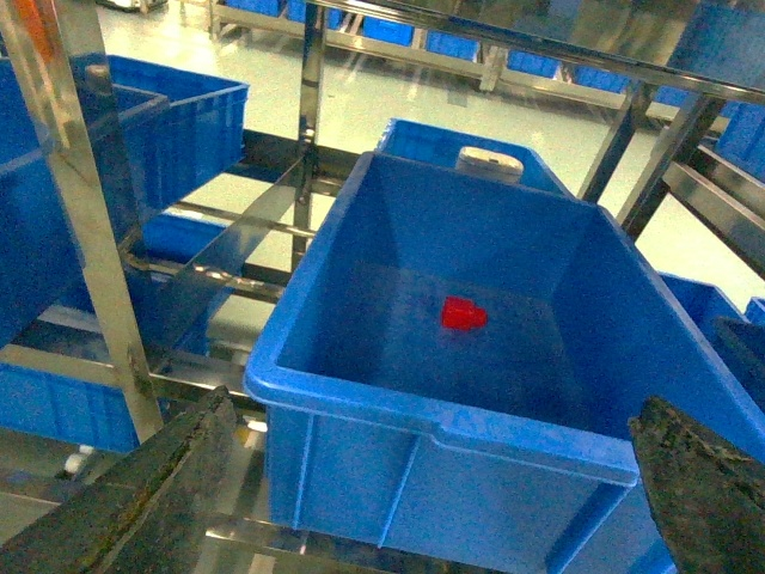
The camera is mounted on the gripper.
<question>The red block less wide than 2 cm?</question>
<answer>no</answer>
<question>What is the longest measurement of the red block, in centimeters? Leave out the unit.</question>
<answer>6.6</answer>
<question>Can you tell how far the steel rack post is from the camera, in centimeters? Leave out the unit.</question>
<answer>36.0</answer>
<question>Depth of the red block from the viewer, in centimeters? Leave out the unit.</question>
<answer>64.0</answer>
